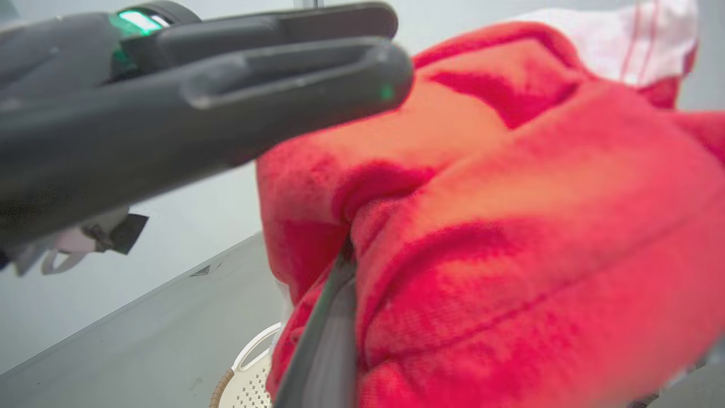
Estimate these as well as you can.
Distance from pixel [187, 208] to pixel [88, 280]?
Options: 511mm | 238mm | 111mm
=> 238mm
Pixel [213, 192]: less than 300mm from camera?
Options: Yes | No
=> No
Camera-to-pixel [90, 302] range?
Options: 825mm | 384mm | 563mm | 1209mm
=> 563mm
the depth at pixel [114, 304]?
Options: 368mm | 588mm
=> 588mm
